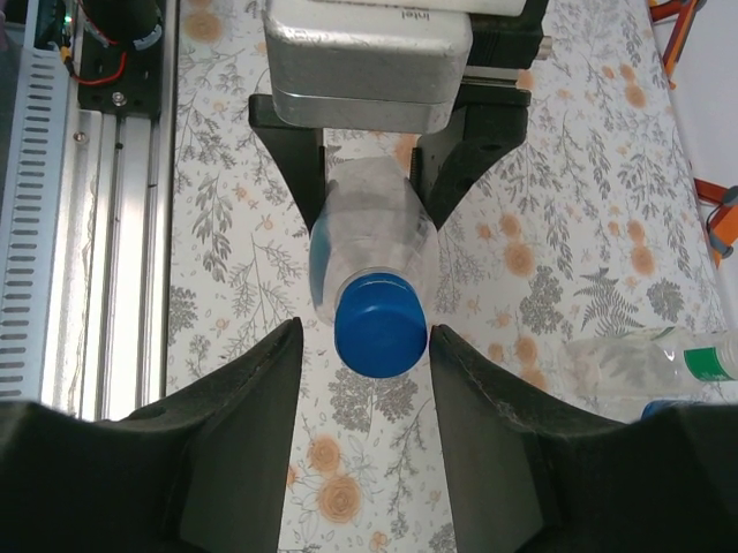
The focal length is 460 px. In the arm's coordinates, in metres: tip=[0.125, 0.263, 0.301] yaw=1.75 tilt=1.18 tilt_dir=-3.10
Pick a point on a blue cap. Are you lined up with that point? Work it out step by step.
Blue cap: pixel (381, 324)
Spot straight below the gripper: (365, 332)
Gap right in the picture ≈ 0.001 m
Gap up in the picture ≈ 0.001 m
Picture right, in the arm's axes = (cos(yaw), sin(yaw)) = (cos(1.75), sin(1.75)) = (-0.178, 0.984)
Picture up, in the arm's axes = (-sin(yaw), cos(yaw)) = (-0.984, -0.178)
Move = gap right * picture right + gap up * picture up = 0.001 * (-0.178, 0.984) + 0.001 * (-0.984, -0.178) = (-0.001, 0.001) m
Goal = tip + move = (0.125, 0.263) + (-0.001, 0.001) = (0.124, 0.264) m
Distance to move = sqrt((-0.001)^2 + 0.001^2) = 0.001 m
Lined up (within 0.02 m)? 0.001 < 0.02, so yes
